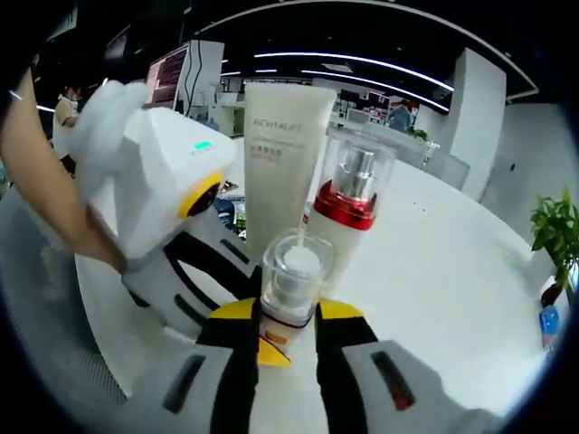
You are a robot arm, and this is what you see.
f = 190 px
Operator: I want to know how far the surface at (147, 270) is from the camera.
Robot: 7.9 centimetres
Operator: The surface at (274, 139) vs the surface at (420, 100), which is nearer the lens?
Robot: the surface at (274, 139)
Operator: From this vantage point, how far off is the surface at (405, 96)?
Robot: 374.3 centimetres
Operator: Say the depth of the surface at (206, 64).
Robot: 287.6 centimetres
